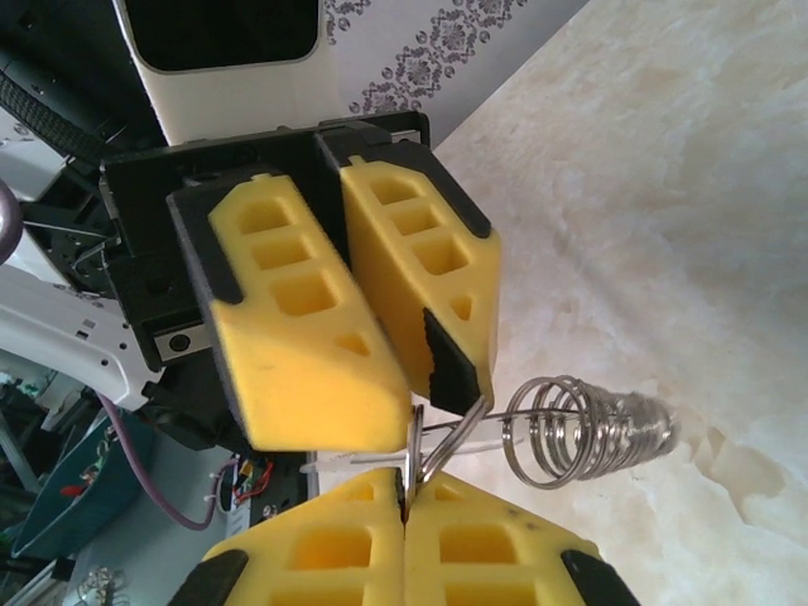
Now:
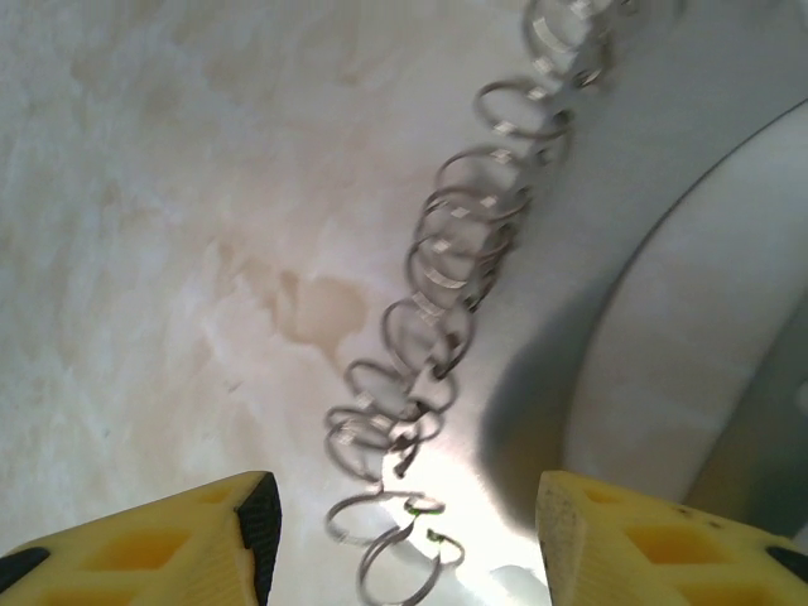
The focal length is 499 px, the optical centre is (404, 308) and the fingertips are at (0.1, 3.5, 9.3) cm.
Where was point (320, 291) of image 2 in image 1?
[742, 453]
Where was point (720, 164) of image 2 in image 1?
out of view
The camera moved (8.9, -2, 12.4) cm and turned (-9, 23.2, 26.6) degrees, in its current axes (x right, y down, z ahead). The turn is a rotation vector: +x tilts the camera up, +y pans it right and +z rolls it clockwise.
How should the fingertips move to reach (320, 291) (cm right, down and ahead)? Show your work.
Match in image 1: (742, 453)
Lens distortion: small
With the camera's turn undone = (742, 453) rotated by (9, -23.2, -26.6) degrees = (510, 261)
Shift in x = 510 - 320 = 190 px
Pixels from centre = 510 - 404 = 106 px
Depth = (focal length * move right - pixels from centre * move ahead) / shift = (499 * 8.9 - 106 * 12.4) / 190 = (4441.1 - 1314.4) / 190 = 3126.7 / 190 = 16.5 cm
Right of the camera = (x - centre x) * depth / focal length = (320 - 404) * 16.5 / 499 = -2.8 cm
Down from the camera = (y - centre y) * depth / focal length = (291 - 308) * 16.5 / 499 = -0.6 cm
From the fingertips = (right, down, depth) - fingertips = (-2.8, -0.6, 16.5) - (0.1, 3.5, 9.3) = (-2.9, -4.1, 7.2) cm
Would closing now pinch that exact spot? no
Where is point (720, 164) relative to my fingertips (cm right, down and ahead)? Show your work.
Match in image 1: out of view, so can't triangulate
Estimated depth ~ 10.4 cm
Right of the camera = (x - centre x) * depth / focal length = (720 - 404) * 10.4 / 499 = 6.6 cm
Down from the camera = (y - centre y) * depth / focal length = (164 - 308) * 10.4 / 499 = -3.0 cm
From the fingertips = (right, down, depth) - fingertips = (6.6, -3.0, 10.4) - (0.1, 3.5, 9.3) = (6.5, -6.5, 1.1) cm
Would closing now pinch that exact spot? no
